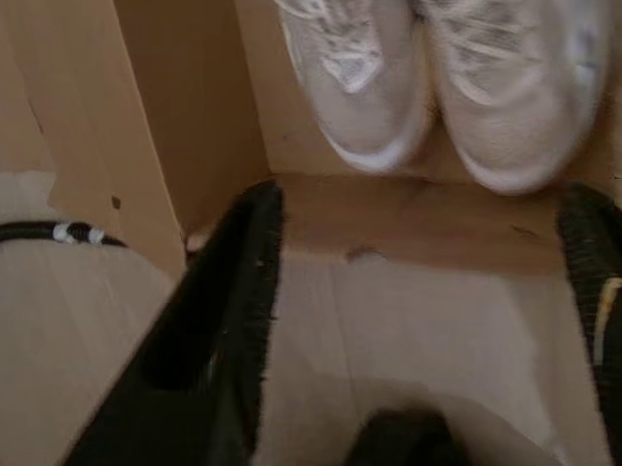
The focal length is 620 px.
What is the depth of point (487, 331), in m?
0.550
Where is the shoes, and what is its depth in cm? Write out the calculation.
Pixel: (512, 82)
Opposite edges: (281, 32), (613, 32)
Apparent size = 613 − 281 = 332 px
Real size ≈ 22.4 cm
Distance = focal length × real size ÷ apparent size = 620 × 22.4 ÷ 332 = 41.8 cm
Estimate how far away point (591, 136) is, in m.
0.439
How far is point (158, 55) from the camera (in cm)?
44.4
